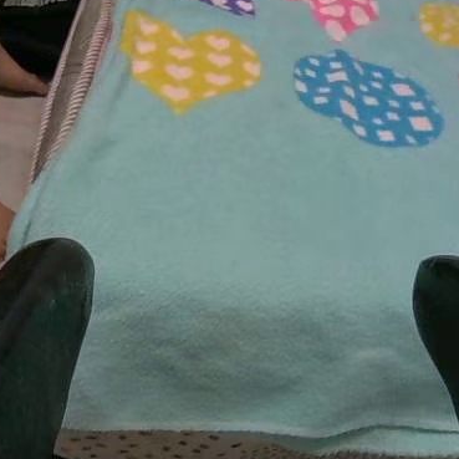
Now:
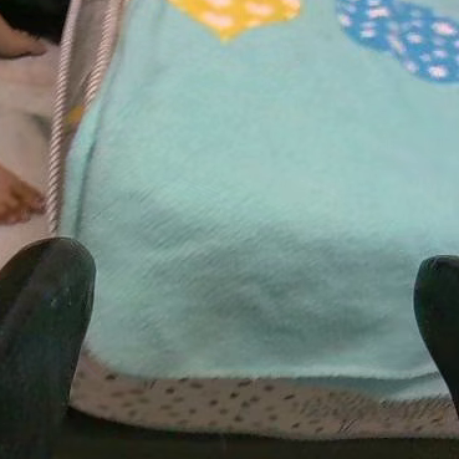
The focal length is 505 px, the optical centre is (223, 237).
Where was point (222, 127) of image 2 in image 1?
[157, 200]
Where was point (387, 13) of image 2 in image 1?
[346, 76]
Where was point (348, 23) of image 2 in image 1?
[305, 89]
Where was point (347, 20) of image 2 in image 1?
[304, 86]
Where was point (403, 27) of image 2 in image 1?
[360, 91]
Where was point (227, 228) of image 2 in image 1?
[147, 297]
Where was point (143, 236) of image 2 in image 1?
hidden
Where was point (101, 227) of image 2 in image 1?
hidden
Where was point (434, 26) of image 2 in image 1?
[392, 88]
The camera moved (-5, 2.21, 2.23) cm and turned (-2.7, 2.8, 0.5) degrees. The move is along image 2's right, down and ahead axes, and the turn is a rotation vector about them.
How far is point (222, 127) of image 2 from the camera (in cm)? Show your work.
Same point in image 1: (157, 200)
Lens distortion: small
Corrected for the turn = (157, 200) rotated by (2.7, -2.8, -0.5) degrees = (131, 176)
Disparity in x = 131 − 222 = -91 px
Pixels from centre = 131 − 223 = -92 px
Depth = (focal length × move right − pixels from centre × move ahead) ÷ disparity = (505 × (-5) − (-92) × 2.23) ÷ (-91) = (-2525 − (-205.16)) ÷ (-91) = -2319.84 ÷ (-91) = 25.5 cm
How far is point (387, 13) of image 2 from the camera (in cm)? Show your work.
Same point in image 1: (346, 76)
Lens distortion: small
Corrected for the turn = (346, 76) rotated by (2.7, -2.8, -0.5) degrees = (320, 50)
Disparity in x = 320 − 387 = -67 px
Pixels from centre = 320 − 223 = 97 px
Depth = (focal length × move right − pixels from centre × move ahead) ÷ disparity = (505 × (-5) − 97 × 2.23) ÷ (-67) = (-2525 − 216.31) ÷ (-67) = -2741.31 ÷ (-67) = 40.9 cm
